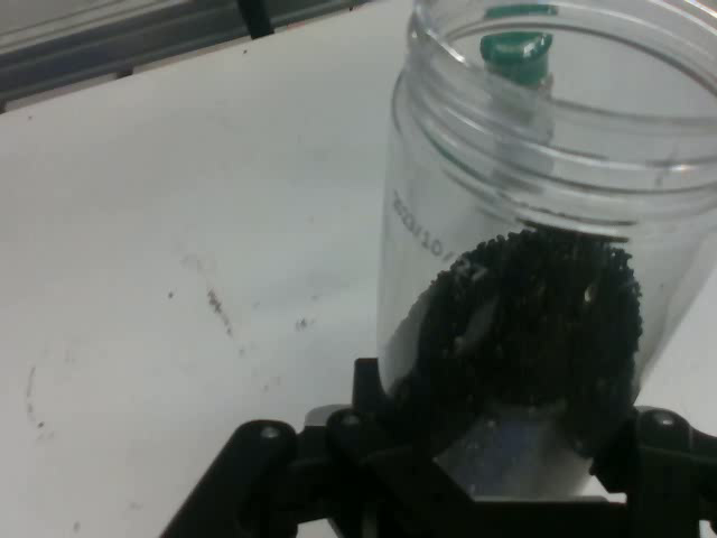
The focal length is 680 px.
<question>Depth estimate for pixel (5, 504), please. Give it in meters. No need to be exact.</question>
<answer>roughly 0.35 meters</answer>
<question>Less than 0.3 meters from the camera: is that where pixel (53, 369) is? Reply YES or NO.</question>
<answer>NO</answer>
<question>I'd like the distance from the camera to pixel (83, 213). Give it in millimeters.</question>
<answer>roughly 492 millimeters</answer>
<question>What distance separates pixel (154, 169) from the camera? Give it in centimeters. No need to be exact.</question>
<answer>roughly 51 centimeters</answer>
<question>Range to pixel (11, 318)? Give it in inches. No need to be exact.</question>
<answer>roughly 17 inches</answer>
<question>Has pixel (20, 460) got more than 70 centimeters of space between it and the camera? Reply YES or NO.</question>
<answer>NO</answer>
